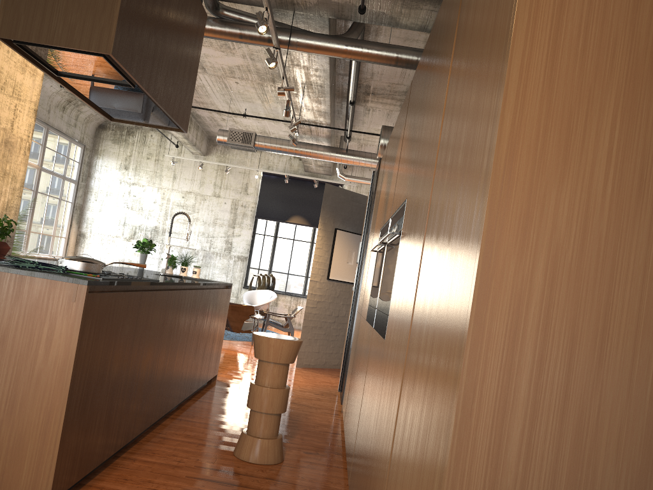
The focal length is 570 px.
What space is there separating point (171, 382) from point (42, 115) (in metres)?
11.7

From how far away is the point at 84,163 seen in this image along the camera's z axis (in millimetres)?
16689

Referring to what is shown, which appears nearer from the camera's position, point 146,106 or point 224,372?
point 146,106

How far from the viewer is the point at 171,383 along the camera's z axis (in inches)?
201

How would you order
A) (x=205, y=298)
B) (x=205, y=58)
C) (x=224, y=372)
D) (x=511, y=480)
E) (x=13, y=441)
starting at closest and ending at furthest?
(x=511, y=480), (x=13, y=441), (x=205, y=298), (x=224, y=372), (x=205, y=58)

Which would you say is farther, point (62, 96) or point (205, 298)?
point (62, 96)

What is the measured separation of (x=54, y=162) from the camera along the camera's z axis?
15125mm

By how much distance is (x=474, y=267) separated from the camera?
53.6 inches

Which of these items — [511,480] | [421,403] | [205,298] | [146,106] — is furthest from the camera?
[205,298]

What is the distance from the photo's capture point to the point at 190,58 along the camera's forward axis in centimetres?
452

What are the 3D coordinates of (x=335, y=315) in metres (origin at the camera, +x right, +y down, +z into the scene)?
(0.16, 0.91, 9.89)

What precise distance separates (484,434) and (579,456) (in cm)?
22

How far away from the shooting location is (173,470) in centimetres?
392

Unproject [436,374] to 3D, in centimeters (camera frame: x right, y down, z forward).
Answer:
(31, 32, 161)

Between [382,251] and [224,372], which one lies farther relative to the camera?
[224,372]

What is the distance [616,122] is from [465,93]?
61cm

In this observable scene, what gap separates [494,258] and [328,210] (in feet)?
27.3

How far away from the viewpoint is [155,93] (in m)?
3.88

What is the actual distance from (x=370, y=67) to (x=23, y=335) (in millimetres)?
8124

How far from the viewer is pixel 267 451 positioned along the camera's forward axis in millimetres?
4360

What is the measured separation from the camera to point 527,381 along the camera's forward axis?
1.33 meters

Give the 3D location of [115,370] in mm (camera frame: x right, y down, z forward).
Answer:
(-1356, 687, 3624)

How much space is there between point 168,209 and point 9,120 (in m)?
10.3
